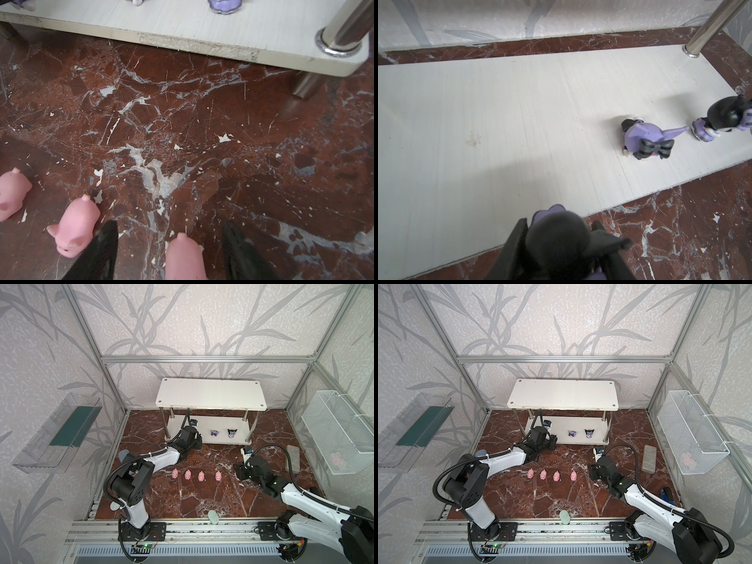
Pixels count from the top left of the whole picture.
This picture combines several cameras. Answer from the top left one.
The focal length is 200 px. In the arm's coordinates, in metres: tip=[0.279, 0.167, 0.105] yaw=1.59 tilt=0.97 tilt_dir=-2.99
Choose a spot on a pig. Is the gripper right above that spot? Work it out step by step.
Pig: at (184, 262)
Going straight down, the gripper lands at: (185, 229)
Error right in the image ≈ 0.001 m
Error up in the image ≈ -0.020 m
Image right, in the arm's axes = (cos(yaw), sin(yaw)) = (cos(1.59), sin(1.59)) = (-0.019, 1.000)
Image up, in the arm's axes = (-sin(yaw), cos(yaw)) = (-1.000, -0.019)
Move = error right · image right + error up · image up = 0.001 · (-0.019, 1.000) + (-0.020) · (-1.000, -0.019) = (0.020, 0.001) m
Target = tip + move = (0.279, 0.167) + (0.020, 0.001) = (0.299, 0.168) m
Length of the move = √(0.020² + 0.001²) = 0.02002 m
Lined up (within 0.02 m)? 0.02002 ≥ 0.02, so no
